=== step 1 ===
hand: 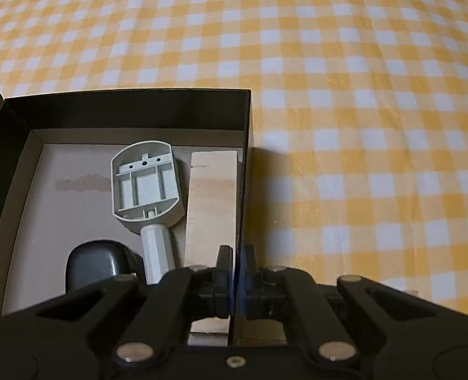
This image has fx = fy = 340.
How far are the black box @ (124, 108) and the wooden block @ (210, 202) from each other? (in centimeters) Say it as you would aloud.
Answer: nine centimetres
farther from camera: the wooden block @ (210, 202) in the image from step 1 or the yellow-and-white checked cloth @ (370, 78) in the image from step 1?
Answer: the yellow-and-white checked cloth
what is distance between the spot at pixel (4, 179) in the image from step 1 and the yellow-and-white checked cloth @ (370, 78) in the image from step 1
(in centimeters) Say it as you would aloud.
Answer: thirty-two centimetres
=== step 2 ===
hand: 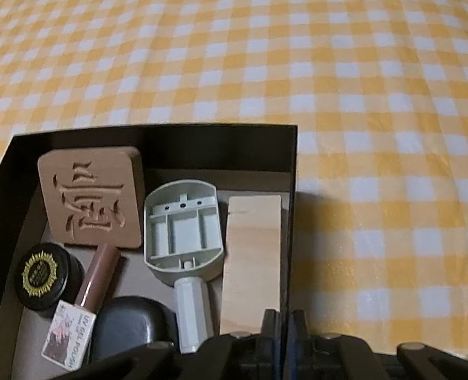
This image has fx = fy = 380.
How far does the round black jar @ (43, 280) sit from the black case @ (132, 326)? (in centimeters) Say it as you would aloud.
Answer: eight centimetres
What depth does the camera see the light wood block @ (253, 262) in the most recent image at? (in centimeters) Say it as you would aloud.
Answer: twenty-two centimetres
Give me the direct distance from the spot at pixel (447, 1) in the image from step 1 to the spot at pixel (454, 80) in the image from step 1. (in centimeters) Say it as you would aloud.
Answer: fourteen centimetres
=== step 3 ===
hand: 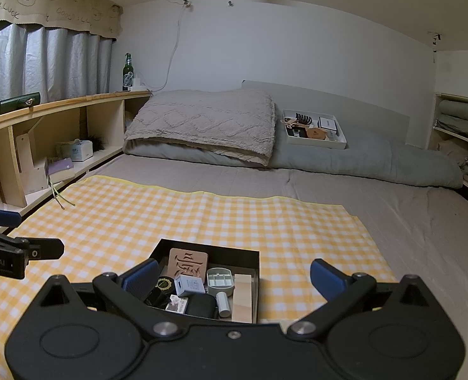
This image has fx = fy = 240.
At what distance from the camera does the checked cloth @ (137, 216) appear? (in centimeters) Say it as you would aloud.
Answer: sixty-two centimetres
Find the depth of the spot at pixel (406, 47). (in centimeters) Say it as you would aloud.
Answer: one hundred five centimetres
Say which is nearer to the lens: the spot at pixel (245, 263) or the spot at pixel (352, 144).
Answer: the spot at pixel (245, 263)
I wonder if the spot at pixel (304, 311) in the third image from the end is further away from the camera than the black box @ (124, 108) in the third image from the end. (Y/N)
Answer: N
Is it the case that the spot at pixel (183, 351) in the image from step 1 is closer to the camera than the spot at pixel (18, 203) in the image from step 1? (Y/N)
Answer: Y
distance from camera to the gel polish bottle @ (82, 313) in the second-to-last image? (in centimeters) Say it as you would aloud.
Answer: twenty-one centimetres
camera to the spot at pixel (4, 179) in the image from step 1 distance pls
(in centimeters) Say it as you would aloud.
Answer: twenty-three centimetres
